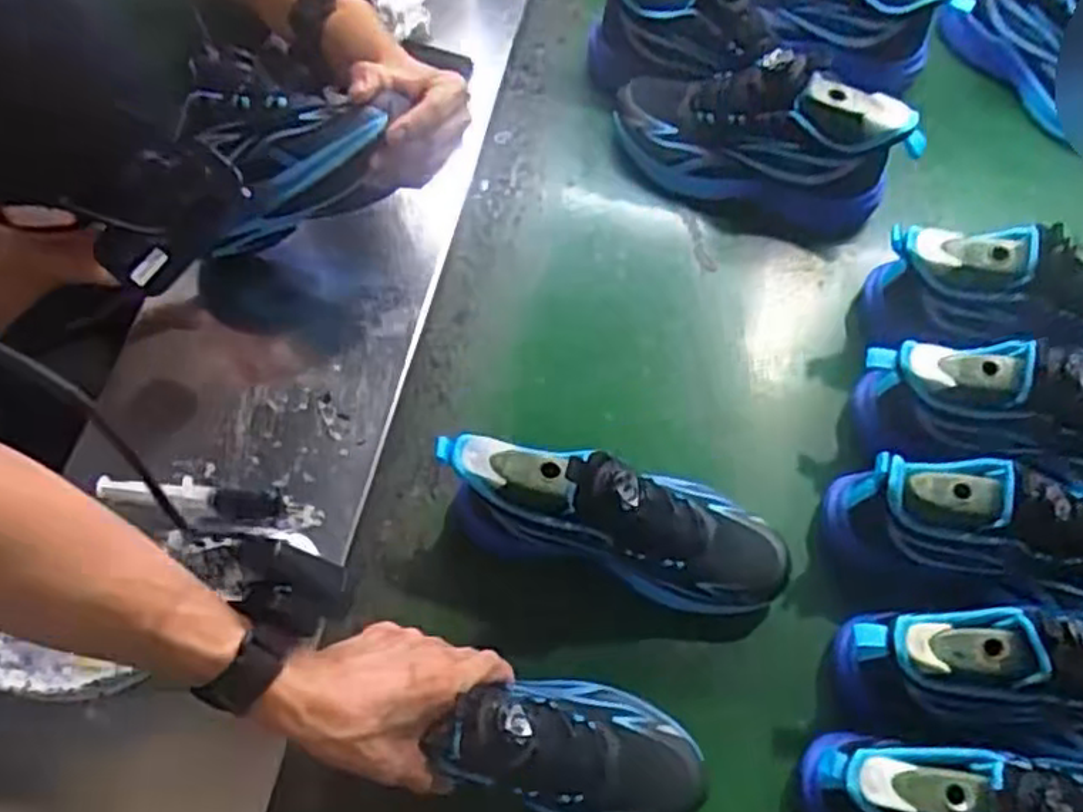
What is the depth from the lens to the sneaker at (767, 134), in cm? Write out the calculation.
Opposite edges: (615, 94), (885, 181)
True size across the view ≈ 25.4 cm
Size in pixels = sqrt((885 - 615)^2 + (181 - 94)^2) = 284 px
Focal length ≈ 860 px
Distance = focal length * true size / size in pixels = 860 * 25.4 / 284 = 76.9 cm
